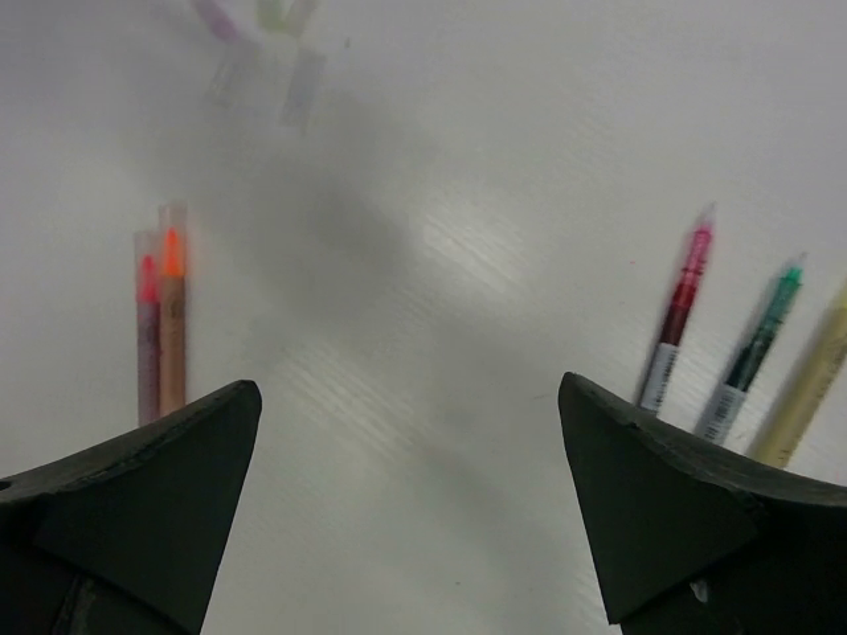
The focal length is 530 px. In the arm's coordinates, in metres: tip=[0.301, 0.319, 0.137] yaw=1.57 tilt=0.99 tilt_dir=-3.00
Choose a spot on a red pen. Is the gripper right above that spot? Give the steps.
Red pen: at (666, 351)
Where the gripper would land: (464, 382)
Gap right in the image ≈ 0.090 m
Gap up in the image ≈ 0.012 m
Image right, in the arm's axes = (cos(yaw), sin(yaw)) = (cos(1.57), sin(1.57)) = (0.001, 1.000)
Image up, in the arm's axes = (-sin(yaw), cos(yaw)) = (-1.000, 0.001)
Move = gap right · image right + gap up · image up = 0.090 · (0.001, 1.000) + 0.012 · (-1.000, 0.001) = (-0.012, 0.090) m
New position = tip + move = (0.301, 0.319) + (-0.012, 0.090) = (0.289, 0.409) m
Length of the move = √((-0.012)² + 0.090²) = 0.091 m
Lined up (within 0.02 m)? 0.091 ≥ 0.02, so no
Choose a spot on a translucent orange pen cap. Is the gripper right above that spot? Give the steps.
Translucent orange pen cap: at (172, 214)
Where the gripper would land: (464, 382)
Gap right in the image ≈ -0.160 m
Gap up in the image ≈ 0.094 m
Image right, in the arm's axes = (cos(yaw), sin(yaw)) = (cos(1.57), sin(1.57)) = (0.001, 1.000)
Image up, in the arm's axes = (-sin(yaw), cos(yaw)) = (-1.000, 0.001)
Move = gap right · image right + gap up · image up = -0.160 · (0.001, 1.000) + 0.094 · (-1.000, 0.001) = (-0.094, -0.160) m
New position = tip + move = (0.301, 0.319) + (-0.094, -0.160) = (0.207, 0.159) m
Length of the move = √((-0.094)² + (-0.160)²) = 0.186 m
Lined up (within 0.02 m)? 0.186 ≥ 0.02, so no
